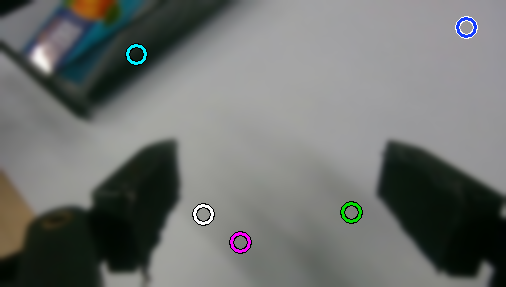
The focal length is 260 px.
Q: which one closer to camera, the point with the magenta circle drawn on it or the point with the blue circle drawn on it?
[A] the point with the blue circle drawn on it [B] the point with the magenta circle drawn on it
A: [B] the point with the magenta circle drawn on it
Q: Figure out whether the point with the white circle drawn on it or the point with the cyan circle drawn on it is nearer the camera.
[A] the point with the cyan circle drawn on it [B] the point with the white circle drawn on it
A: [B] the point with the white circle drawn on it
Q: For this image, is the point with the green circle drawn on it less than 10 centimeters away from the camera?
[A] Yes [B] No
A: [B] No
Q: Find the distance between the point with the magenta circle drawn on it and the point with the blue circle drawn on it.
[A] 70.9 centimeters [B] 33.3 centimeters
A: [B] 33.3 centimeters
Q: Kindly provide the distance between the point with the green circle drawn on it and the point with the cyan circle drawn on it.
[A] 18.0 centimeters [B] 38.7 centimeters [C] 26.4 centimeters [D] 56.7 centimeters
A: [C] 26.4 centimeters
